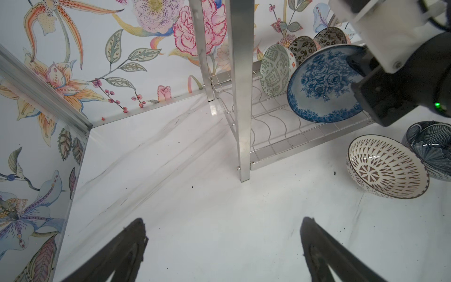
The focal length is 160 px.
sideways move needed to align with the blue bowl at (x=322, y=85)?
right by 6.8 inches
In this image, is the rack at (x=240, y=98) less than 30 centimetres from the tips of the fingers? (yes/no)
yes
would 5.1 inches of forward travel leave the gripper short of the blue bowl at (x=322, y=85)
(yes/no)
yes
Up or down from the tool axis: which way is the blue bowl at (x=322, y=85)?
up
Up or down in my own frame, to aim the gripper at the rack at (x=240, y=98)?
up
